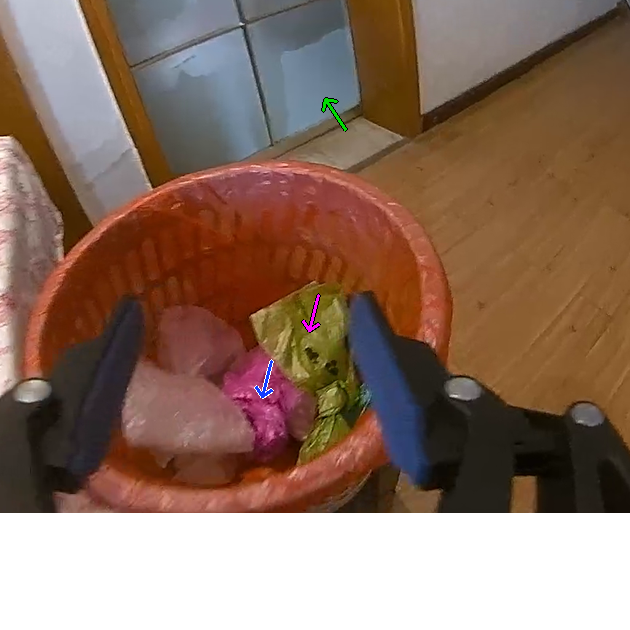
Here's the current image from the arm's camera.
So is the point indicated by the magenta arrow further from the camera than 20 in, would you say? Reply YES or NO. NO
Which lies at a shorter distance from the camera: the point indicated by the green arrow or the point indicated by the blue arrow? The point indicated by the blue arrow
